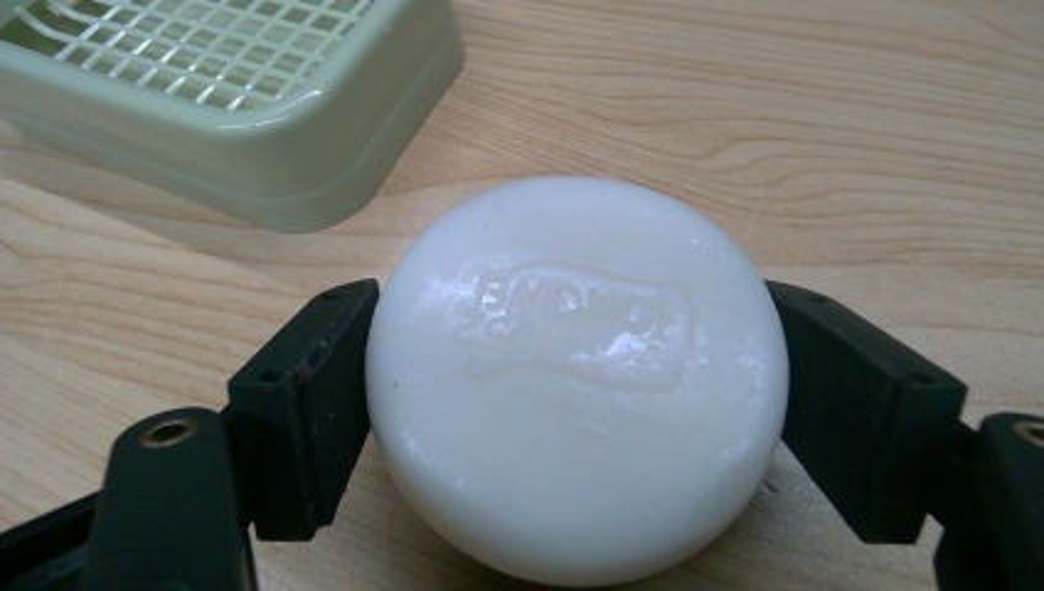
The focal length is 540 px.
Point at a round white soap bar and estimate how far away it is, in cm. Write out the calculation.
Location: (577, 350)
Edges: (368, 381), (786, 381)
Size in the image = 786 - 368 = 418 px
True size ~ 5.8 cm
Distance from the camera = focal length * true size / size in the image = 540 * 5.8 / 418 = 7.5 cm
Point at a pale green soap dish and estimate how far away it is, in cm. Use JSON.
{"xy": [269, 136], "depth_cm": 11.0}
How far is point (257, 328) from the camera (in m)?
0.122
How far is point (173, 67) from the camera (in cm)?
14.4
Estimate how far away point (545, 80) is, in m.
0.156
